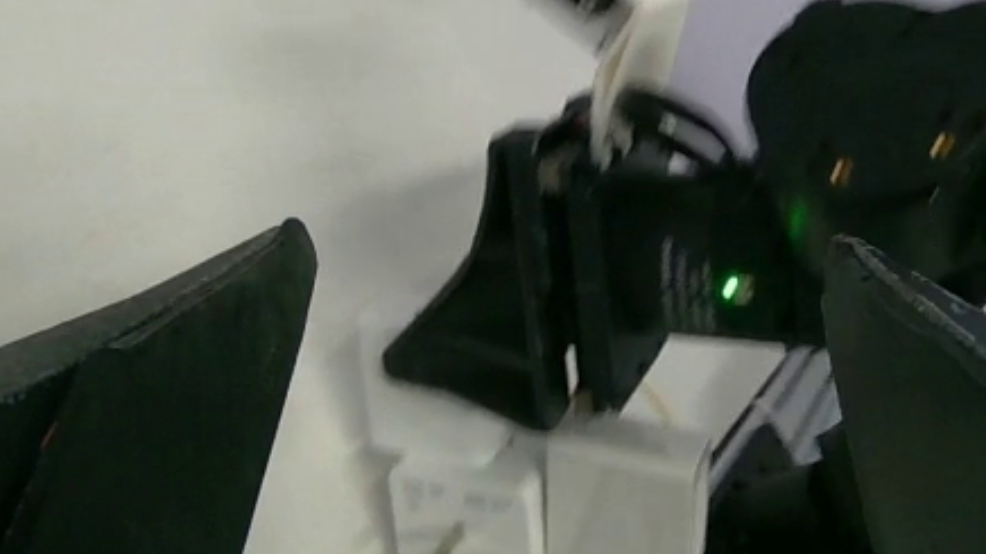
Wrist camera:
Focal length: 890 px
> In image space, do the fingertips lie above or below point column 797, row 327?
above
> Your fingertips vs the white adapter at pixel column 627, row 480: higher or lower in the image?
higher
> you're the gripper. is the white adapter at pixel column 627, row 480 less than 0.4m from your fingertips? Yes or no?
yes
